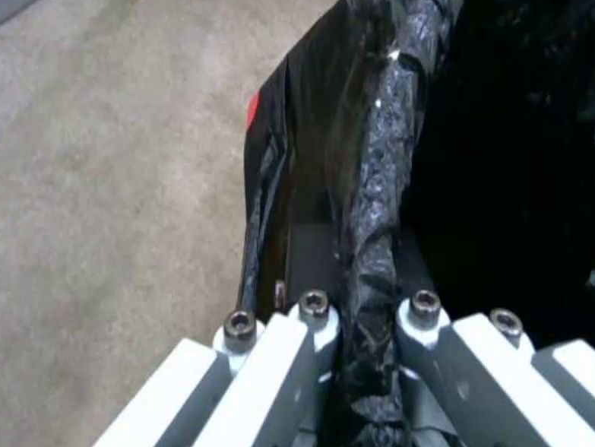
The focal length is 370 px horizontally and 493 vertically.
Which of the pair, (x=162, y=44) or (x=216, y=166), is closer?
(x=216, y=166)

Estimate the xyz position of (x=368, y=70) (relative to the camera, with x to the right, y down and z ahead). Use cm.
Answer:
(2.2, -3.5, 11.2)

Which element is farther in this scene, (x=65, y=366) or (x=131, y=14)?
(x=131, y=14)

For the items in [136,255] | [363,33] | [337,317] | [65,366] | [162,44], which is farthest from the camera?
[162,44]

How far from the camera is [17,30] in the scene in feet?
1.983

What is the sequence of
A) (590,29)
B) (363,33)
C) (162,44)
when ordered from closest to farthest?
(363,33)
(590,29)
(162,44)

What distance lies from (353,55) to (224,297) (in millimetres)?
417

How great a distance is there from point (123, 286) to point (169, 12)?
50.1 cm

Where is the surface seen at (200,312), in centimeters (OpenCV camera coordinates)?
(-12.2, 8.6, 48.3)

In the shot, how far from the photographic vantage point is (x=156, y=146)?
592 millimetres

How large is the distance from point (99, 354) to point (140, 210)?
0.535 ft

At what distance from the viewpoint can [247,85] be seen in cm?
75.5

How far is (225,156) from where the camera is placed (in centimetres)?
63.4

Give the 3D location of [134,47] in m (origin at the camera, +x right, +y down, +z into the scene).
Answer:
(-0.295, -0.241, 0.686)

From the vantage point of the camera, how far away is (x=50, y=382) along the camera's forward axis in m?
0.390

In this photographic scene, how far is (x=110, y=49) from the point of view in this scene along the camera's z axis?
2.164ft

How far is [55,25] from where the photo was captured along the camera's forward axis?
0.639 m

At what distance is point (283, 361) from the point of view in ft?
0.257

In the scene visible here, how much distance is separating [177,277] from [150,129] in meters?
0.214

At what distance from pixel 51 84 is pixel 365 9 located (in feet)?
2.007

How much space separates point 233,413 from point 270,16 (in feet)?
3.133

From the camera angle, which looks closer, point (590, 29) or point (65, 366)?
point (590, 29)

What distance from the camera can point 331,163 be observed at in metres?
0.124
